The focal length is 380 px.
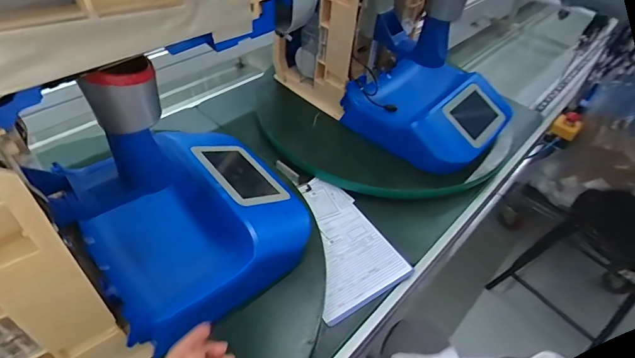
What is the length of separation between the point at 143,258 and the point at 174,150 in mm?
197

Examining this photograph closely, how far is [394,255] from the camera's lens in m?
0.762

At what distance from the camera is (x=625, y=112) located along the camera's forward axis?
4.065ft

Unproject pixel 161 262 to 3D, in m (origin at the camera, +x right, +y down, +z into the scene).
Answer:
(-0.265, 0.142, 0.645)

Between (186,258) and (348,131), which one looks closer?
(186,258)

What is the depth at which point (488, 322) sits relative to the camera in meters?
1.421

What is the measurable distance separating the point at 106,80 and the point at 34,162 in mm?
265

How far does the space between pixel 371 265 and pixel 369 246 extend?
0.044 m

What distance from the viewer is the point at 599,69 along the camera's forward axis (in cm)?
117.4

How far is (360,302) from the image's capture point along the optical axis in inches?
27.35

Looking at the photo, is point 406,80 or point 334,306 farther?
point 406,80

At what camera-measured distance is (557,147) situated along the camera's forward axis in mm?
1246

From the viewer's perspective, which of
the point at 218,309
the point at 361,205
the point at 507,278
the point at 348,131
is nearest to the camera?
the point at 218,309

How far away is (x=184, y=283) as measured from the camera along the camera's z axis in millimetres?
610

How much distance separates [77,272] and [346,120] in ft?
2.301

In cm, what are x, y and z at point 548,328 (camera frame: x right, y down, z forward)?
(82.5, 53.2, 135.5)

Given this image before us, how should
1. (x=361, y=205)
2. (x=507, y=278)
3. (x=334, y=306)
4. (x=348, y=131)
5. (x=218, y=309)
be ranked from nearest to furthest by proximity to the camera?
(x=218, y=309) < (x=334, y=306) < (x=361, y=205) < (x=348, y=131) < (x=507, y=278)

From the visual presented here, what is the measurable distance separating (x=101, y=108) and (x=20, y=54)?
0.223 metres

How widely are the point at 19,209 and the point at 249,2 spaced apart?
26.4 centimetres

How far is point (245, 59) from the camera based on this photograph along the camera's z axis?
2.181 meters

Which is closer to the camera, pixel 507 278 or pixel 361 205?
pixel 361 205

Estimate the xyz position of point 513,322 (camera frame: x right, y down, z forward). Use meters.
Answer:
(0.718, 0.526, 1.392)

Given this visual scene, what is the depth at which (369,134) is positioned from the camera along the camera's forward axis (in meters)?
0.932
